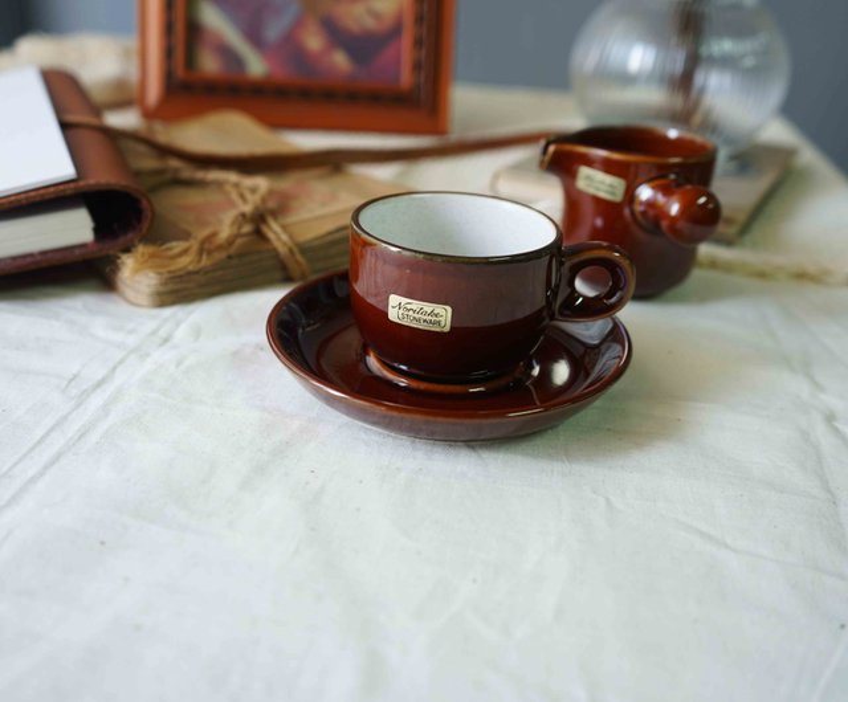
the brown ceramic coffee cup at pixel <469, 282> depth from viewpoint	49.1 cm
the brown ceramic creamer pitcher vs the point at <465, 514> closest	the point at <465, 514>
d_depth(the beige twine string at pixel <221, 233>, the cup foot ring at pixel <445, 384>)	9.6 cm
farther one between the point at <745, 319> and the point at <616, 45>	the point at <616, 45>
the cup foot ring at pixel <445, 384> → the beige twine string at pixel <221, 233> length	15.6 cm
estimated 3D distance, the brown ceramic creamer pitcher at pixel <637, 196> to the brown ceramic coffee cup at pixel <469, 282>	15.0 cm
distance camera to the point at <343, 137>	87.4 cm
distance from the point at <616, 45> to the point at <465, 514>	42.1 cm
